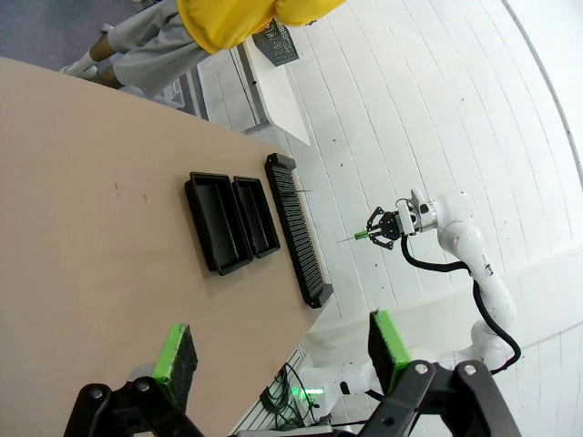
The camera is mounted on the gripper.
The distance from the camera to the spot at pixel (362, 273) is 2.09 m.
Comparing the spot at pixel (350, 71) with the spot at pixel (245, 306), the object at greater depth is the spot at pixel (350, 71).
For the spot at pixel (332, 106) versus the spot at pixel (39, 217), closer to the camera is the spot at pixel (39, 217).
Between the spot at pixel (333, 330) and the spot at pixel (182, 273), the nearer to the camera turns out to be the spot at pixel (182, 273).
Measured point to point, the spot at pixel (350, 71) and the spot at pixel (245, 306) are 1.90 m apart.
